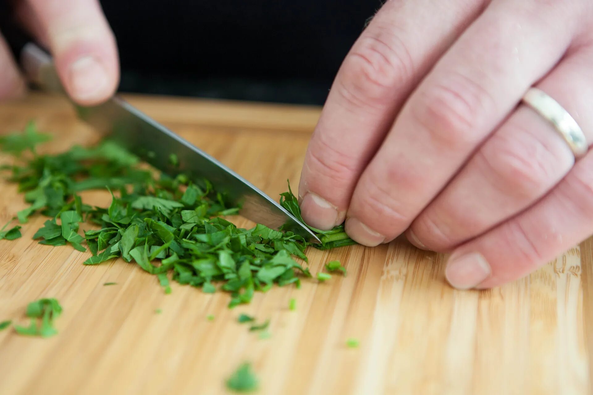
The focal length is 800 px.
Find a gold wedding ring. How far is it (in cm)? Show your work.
Pixel: (558, 119)
Edges: (529, 88), (586, 152)
Size in pixels = sqrt((586 - 529)**2 + (152 - 88)**2) = 86 px
Actual size ~ 2.0 cm
Distance = focal length * actual size / size in pixels = 800 * 2.0 / 86 = 18.6 cm
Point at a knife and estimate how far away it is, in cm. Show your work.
Pixel: (156, 143)
Edges: (2, 27), (319, 242)
Size in pixels = sqrt((319 - 2)**2 + (242 - 27)**2) = 383 px
Actual size ~ 12.1 cm
Distance = focal length * actual size / size in pixels = 800 * 12.1 / 383 = 25.3 cm
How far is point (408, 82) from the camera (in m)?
0.193
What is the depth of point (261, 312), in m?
0.195
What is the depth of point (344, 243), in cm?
21.6
